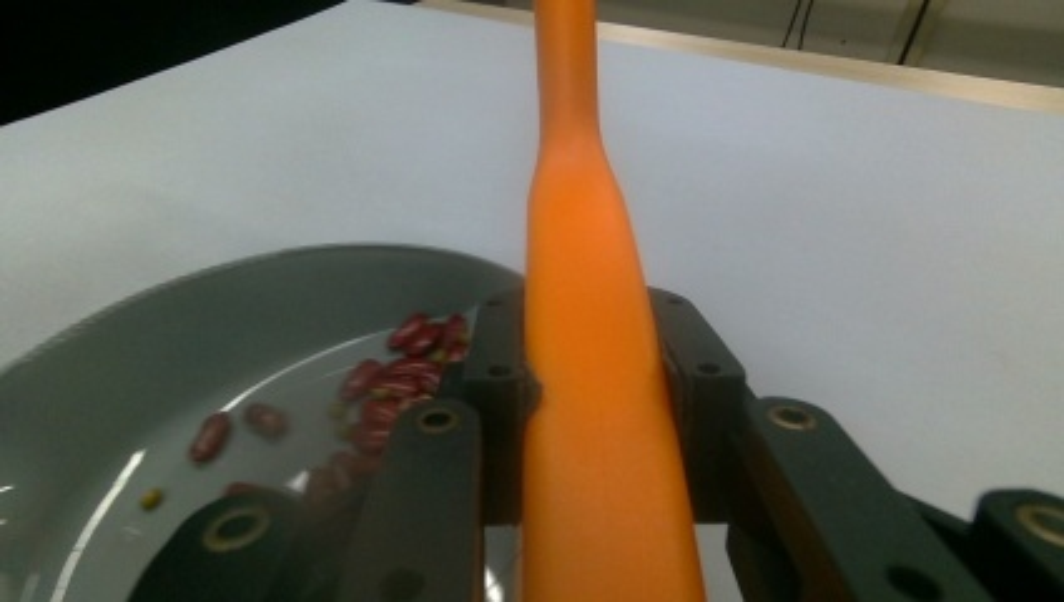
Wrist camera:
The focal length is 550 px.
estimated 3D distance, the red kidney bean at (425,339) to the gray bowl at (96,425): 9.4 centimetres
